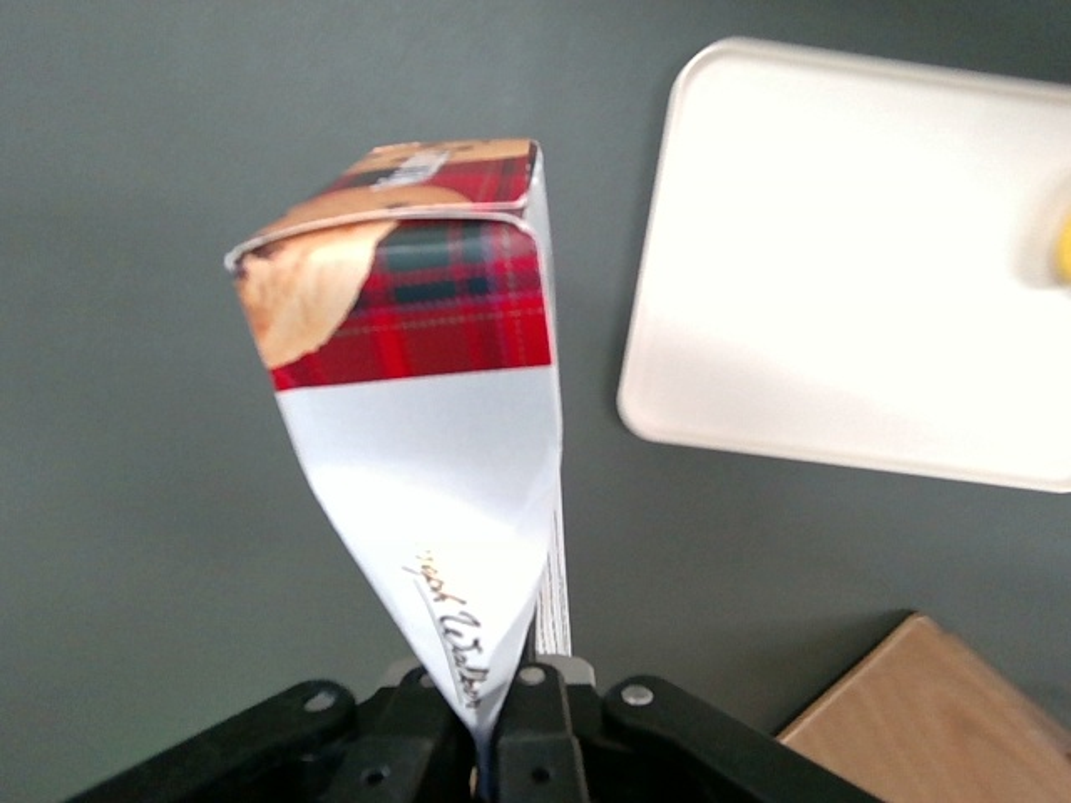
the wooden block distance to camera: 0.474 m
